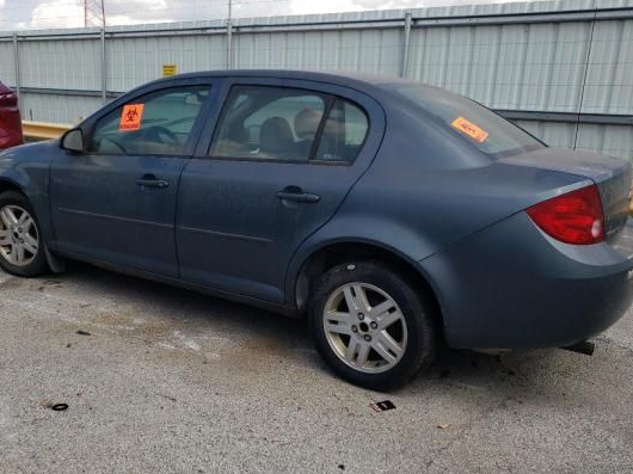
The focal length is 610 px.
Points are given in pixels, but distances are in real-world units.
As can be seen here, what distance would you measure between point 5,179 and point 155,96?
4.96 ft

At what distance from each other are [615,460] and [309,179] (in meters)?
1.86

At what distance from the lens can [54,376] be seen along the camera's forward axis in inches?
123

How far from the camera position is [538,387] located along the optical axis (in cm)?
324

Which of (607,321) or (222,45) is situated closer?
(607,321)

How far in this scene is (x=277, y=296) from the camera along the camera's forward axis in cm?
335

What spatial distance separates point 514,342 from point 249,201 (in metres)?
1.51

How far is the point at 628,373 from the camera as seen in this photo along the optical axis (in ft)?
11.4

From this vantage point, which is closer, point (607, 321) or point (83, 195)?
point (607, 321)

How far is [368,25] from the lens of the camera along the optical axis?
27.2ft

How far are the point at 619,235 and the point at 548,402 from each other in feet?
2.92

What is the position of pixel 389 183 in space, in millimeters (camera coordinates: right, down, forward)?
(350, -257, 2940)

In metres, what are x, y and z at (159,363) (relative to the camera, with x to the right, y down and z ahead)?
(-0.86, 0.69, 3.32)

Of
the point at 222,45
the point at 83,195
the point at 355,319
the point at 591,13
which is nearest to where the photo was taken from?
the point at 355,319

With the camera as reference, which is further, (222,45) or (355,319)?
(222,45)

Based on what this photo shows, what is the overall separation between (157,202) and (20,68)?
11035mm

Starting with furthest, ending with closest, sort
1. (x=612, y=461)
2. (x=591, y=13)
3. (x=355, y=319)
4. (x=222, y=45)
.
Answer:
(x=222, y=45), (x=591, y=13), (x=355, y=319), (x=612, y=461)

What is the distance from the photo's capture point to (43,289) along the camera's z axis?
4407 mm

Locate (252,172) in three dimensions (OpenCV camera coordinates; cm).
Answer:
(-35, -35, 333)

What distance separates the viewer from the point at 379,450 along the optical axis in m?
2.62

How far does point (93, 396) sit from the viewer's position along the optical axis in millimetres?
2938

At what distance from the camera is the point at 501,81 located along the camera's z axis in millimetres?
7581

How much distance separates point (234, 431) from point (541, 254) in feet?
5.03
